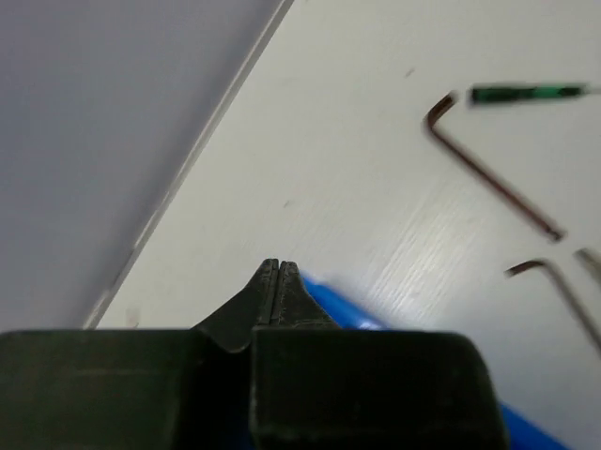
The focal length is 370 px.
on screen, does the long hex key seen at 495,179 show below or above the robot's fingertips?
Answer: Above
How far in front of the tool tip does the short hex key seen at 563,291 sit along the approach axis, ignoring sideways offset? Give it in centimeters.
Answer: 7.1 centimeters
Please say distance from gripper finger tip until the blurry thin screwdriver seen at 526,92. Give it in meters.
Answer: 0.338 meters
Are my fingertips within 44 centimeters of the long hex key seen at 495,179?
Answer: Yes
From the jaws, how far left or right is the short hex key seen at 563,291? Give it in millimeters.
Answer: Right 229 millimeters
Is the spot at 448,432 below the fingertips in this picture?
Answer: Yes
